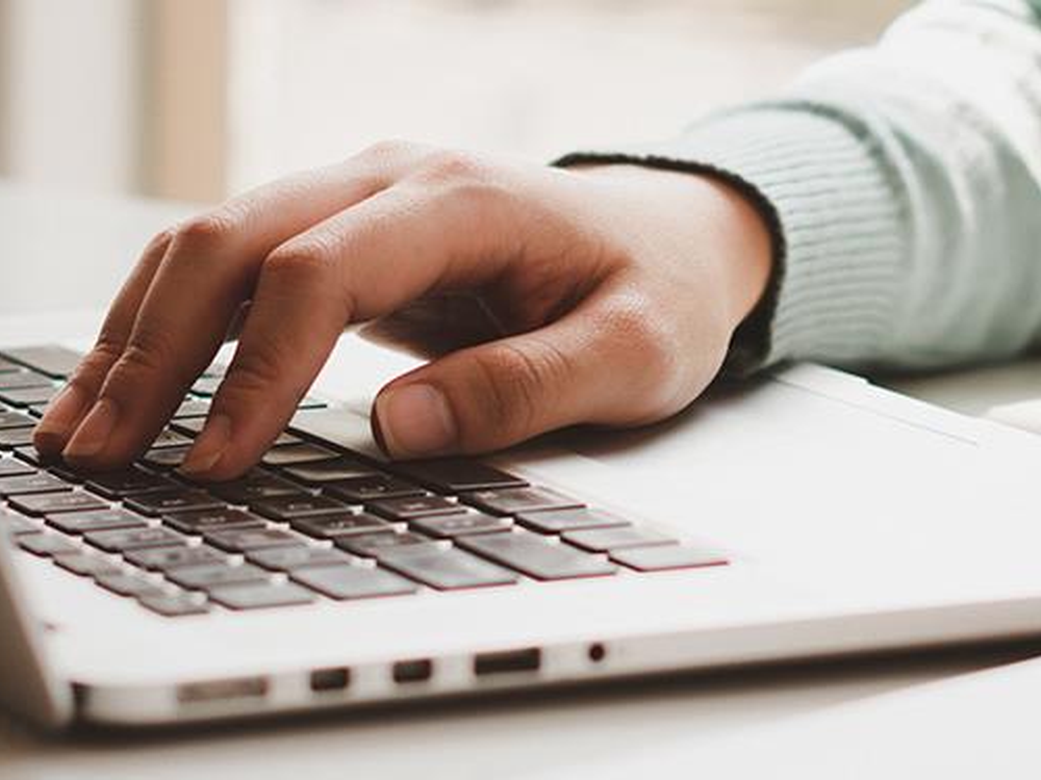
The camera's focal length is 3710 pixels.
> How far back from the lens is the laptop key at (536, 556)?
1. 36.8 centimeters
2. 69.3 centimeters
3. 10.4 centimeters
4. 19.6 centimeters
2
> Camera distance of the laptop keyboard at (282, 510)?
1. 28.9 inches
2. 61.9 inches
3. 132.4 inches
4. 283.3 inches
1
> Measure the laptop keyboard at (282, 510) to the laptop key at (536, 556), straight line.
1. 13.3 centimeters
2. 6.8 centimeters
2
